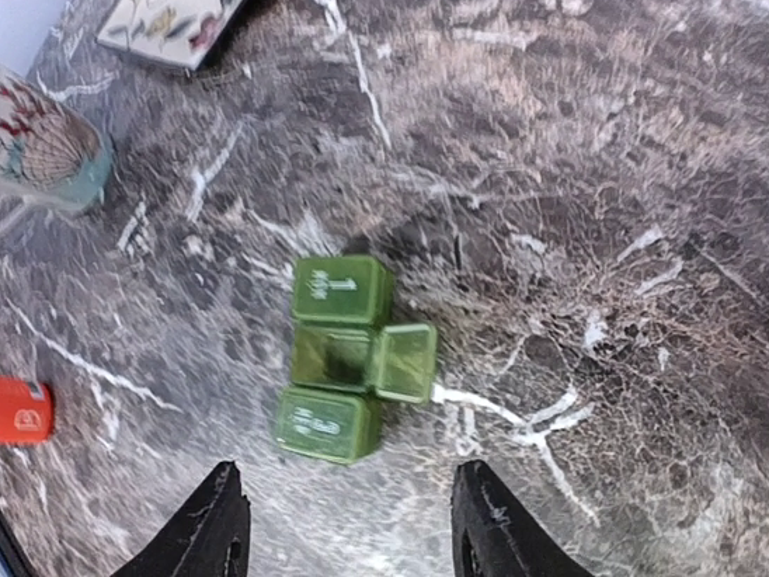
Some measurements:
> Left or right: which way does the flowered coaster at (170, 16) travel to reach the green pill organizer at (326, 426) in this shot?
Right.
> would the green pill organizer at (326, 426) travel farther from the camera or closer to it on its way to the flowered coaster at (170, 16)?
Farther.
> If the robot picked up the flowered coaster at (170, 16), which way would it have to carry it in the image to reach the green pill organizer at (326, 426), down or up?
Down.
